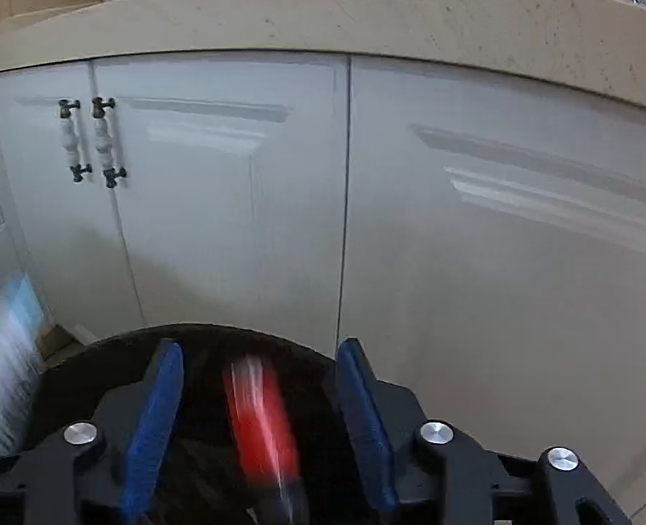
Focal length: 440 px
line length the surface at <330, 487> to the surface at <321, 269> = 209 millimetres
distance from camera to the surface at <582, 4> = 187 millimetres
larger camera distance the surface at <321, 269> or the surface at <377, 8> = the surface at <321, 269>
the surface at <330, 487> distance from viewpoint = 287 millimetres
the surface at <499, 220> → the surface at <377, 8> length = 176 millimetres
